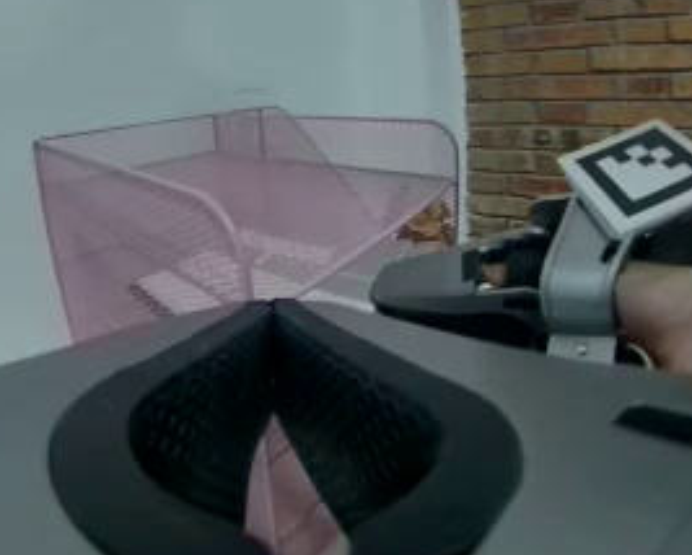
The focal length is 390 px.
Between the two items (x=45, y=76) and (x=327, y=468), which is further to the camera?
(x=45, y=76)

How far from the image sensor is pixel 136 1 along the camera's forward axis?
345mm

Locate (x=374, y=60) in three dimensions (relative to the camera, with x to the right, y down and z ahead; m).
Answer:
(0.077, -0.458, 0.761)

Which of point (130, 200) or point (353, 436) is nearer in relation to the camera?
point (353, 436)

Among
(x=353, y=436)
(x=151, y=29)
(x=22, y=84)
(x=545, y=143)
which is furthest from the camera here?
(x=545, y=143)

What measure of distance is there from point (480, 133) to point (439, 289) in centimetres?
83.7

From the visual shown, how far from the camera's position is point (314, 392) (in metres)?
0.10

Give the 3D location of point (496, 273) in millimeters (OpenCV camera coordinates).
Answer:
(73, 1, 196)

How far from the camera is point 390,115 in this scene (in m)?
0.80

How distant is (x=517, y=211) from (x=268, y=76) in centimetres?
69.1

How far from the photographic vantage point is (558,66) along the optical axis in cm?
75.0

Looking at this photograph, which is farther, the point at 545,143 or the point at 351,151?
the point at 545,143

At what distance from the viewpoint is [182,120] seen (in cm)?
41.1

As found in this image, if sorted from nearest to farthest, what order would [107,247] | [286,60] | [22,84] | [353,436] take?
[353,436], [107,247], [22,84], [286,60]

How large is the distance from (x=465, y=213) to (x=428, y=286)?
0.88 meters

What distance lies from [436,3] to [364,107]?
29.1 cm

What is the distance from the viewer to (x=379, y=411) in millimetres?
86

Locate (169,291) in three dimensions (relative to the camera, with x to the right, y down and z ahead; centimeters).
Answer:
(-8.7, 1.1, 19.1)

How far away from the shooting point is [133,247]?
0.21m

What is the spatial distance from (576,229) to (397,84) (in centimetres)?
71.0

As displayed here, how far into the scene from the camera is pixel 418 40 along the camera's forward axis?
2.292ft

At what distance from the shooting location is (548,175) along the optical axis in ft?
2.87

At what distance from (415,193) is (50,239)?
352 millimetres
